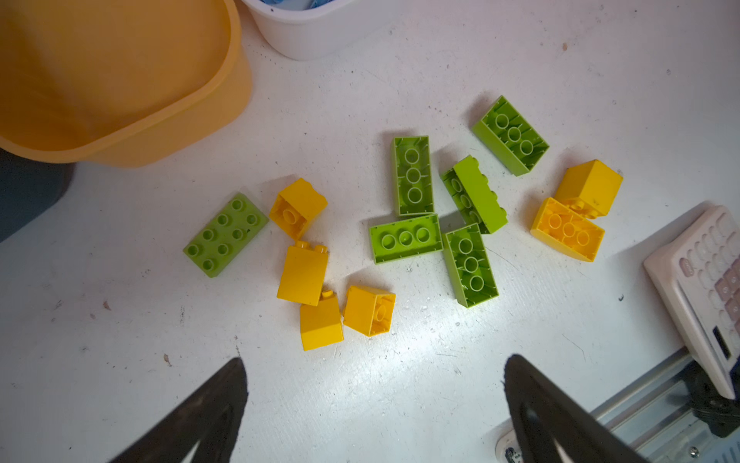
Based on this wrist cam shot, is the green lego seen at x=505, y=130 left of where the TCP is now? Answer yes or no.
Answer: No.
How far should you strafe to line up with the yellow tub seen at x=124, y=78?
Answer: Left by 20.5 centimeters.
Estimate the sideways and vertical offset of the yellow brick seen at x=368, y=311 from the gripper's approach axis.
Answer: Left by 0.1 centimeters; down by 6.4 centimeters.
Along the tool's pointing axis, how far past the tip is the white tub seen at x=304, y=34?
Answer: 17.2 centimeters.
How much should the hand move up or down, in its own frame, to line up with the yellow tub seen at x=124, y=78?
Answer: Up by 9.5 centimeters.
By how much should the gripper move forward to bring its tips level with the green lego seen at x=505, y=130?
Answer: 19.1 centimeters.
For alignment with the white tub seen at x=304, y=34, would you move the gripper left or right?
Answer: Left.
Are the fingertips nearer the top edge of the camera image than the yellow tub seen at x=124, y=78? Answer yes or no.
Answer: No.
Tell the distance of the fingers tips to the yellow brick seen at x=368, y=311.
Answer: 11.7 centimeters.
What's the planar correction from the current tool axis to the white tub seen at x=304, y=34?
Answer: Left by 4.8 centimeters; up by 12.1 centimeters.
